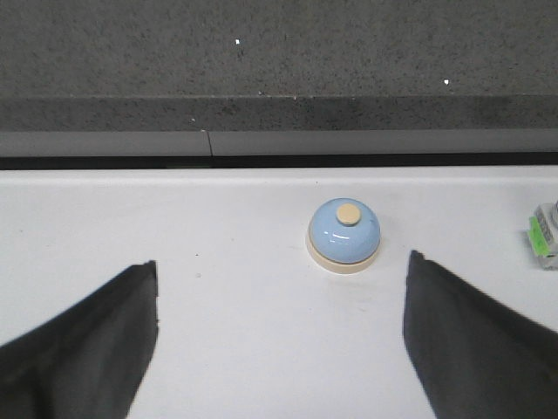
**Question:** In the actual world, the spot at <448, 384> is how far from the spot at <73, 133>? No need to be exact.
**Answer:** 0.40 m

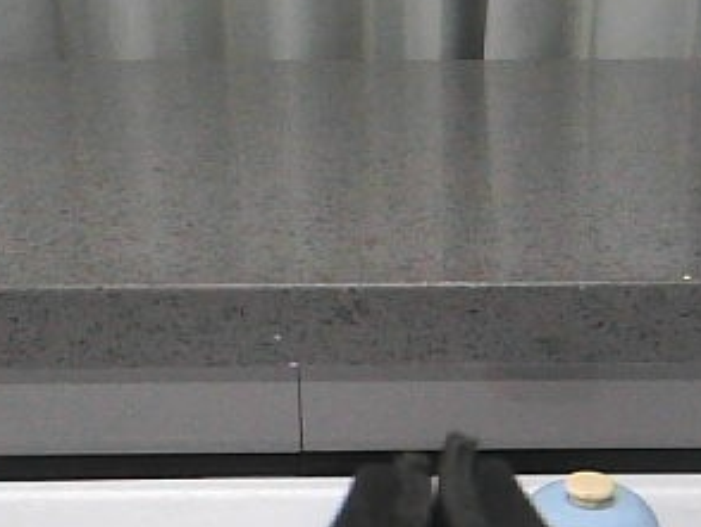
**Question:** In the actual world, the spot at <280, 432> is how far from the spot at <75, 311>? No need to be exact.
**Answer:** 0.11 m

